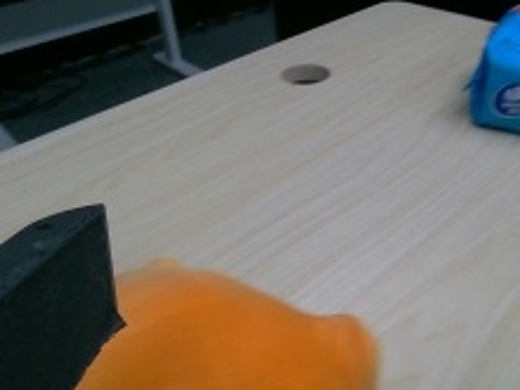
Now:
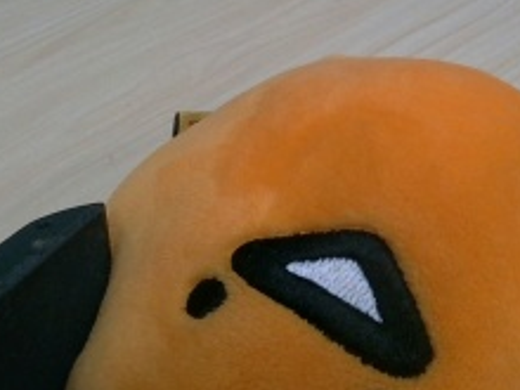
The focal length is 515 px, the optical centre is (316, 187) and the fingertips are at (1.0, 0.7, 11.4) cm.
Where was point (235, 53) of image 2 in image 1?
[151, 234]
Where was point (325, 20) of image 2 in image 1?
[230, 200]
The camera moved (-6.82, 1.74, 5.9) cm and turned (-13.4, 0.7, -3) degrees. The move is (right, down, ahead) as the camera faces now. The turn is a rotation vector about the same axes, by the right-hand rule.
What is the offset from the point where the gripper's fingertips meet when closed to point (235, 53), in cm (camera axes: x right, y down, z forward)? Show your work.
Same point in image 1: (151, 234)
Lens distortion: small
With the camera's turn undone = (151, 234) rotated by (13.4, -0.7, 3) degrees = (144, 104)
Parallax in x = 144 - 235 = -91 px
Pixels from centre = 144 - 316 = -172 px
Depth = (focal length * move right - pixels from centre * move ahead) / parallax = (515 * (-6.82) - (-172) * 5.9) / (-91) = (-3512.3 - (-1014.8)) / (-91) = -2497.5 / (-91) = 27.4 cm
Right of the camera = (x - centre x) * depth / focal length = (235 - 316) * 27.4 / 515 = -4.3 cm
Down from the camera = (y - centre y) * depth / focal length = (53 - 187) * 27.4 / 515 = -7.1 cm
From the fingertips = (right, down, depth) - fingertips = (-4.3, -7.1, 27.4) - (1.0, 0.7, 11.4) = (-5.3, -7.8, 16.0) cm
Would the fingertips close on that exact spot? no
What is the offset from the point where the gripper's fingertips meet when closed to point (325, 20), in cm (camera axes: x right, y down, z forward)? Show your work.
Same point in image 1: (230, 200)
Lens distortion: small
With the camera's turn undone = (230, 200) rotated by (13.4, -0.7, 3) degrees = (224, 73)
Parallax in x = 224 - 325 = -101 px
Pixels from centre = 224 - 316 = -92 px
Depth = (focal length * move right - pixels from centre * move ahead) / parallax = (515 * (-6.82) - (-92) * 5.9) / (-101) = (-3512.3 - (-542.8)) / (-101) = -2969.5 / (-101) = 29.4 cm
Right of the camera = (x - centre x) * depth / focal length = (325 - 316) * 29.4 / 515 = 0.5 cm
Down from the camera = (y - centre y) * depth / focal length = (20 - 187) * 29.4 / 515 = -9.5 cm
From the fingertips = (right, down, depth) - fingertips = (0.5, -9.5, 29.4) - (1.0, 0.7, 11.4) = (-0.5, -10.2, 18.0) cm
Would the fingertips close on that exact spot? no
